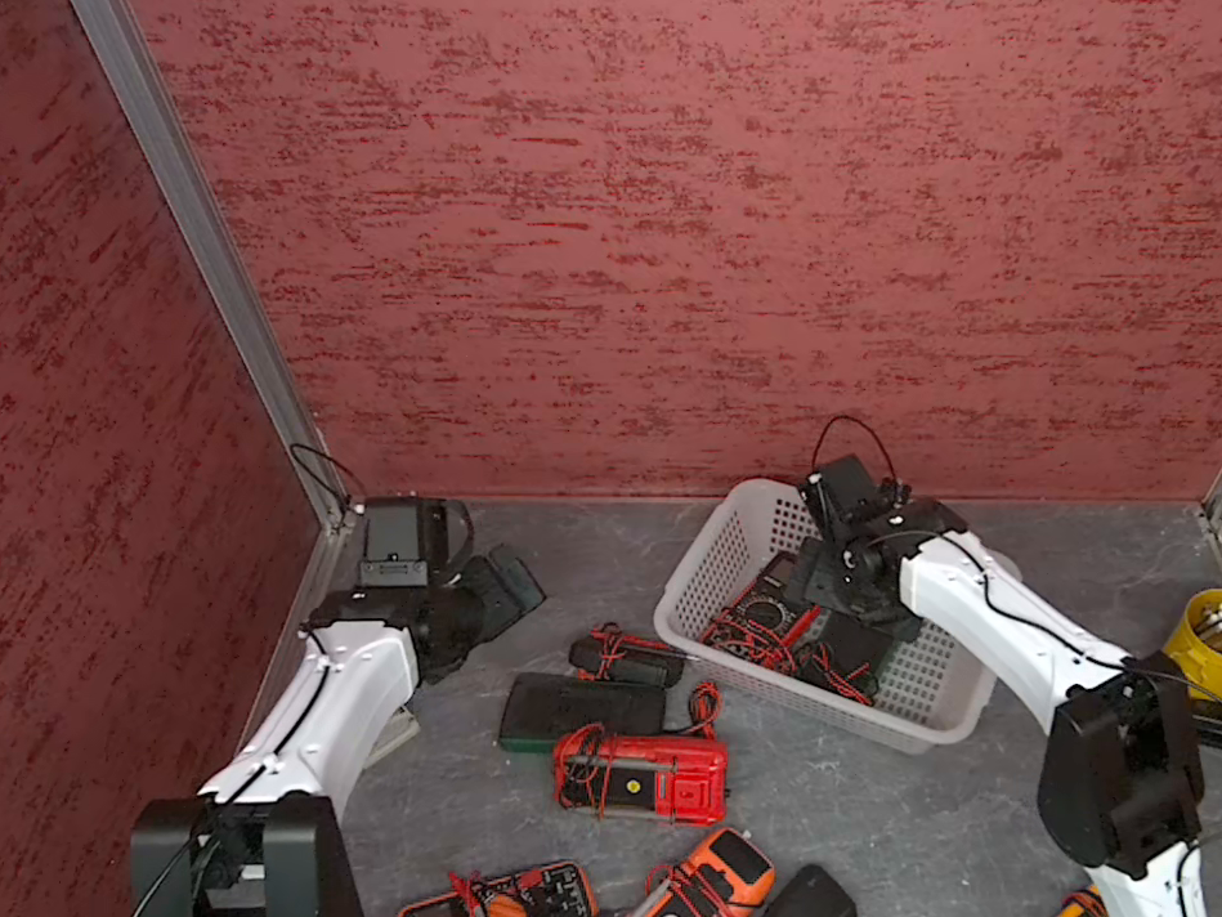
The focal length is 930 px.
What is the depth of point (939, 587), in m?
0.694
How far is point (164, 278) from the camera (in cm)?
91.6
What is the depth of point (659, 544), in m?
1.201
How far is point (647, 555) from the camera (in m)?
1.178
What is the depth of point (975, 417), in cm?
116.7
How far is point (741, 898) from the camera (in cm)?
85.7
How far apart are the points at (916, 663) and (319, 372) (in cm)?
78.4
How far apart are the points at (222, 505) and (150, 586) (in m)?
0.154
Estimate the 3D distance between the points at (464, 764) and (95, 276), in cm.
55.9
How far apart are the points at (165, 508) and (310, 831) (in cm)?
61.5
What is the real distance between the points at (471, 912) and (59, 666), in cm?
39.7
